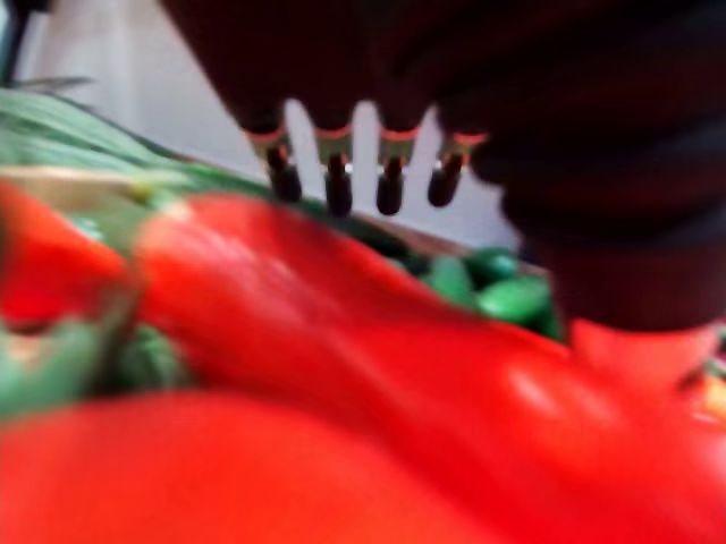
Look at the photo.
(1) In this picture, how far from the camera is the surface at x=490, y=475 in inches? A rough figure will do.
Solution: Roughly 3 inches.
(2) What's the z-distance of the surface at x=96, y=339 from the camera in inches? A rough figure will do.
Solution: Roughly 4 inches.
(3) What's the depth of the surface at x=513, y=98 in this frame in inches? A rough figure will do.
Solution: Roughly 3 inches.
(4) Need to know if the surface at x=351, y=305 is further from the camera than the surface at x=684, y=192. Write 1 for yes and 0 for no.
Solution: 1
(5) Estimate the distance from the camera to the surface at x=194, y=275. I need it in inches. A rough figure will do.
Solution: Roughly 4 inches.
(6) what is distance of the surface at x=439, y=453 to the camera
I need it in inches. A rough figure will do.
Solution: Roughly 3 inches.
